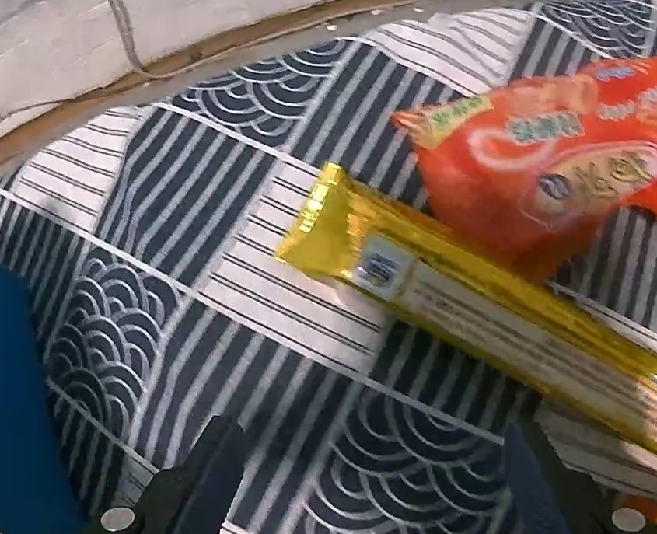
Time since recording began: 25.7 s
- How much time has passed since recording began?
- 25.7 seconds have passed since recording began.
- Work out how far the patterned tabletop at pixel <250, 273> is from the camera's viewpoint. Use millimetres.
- 192mm.
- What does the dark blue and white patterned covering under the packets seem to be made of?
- It seems to be made of fabric.
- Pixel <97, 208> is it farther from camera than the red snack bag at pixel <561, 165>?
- Yes.
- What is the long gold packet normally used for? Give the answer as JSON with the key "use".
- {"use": "holding and protecting a packaged product"}
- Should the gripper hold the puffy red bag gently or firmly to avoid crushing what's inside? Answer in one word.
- Gently
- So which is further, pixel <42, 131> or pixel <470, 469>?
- Pixel <42, 131>.
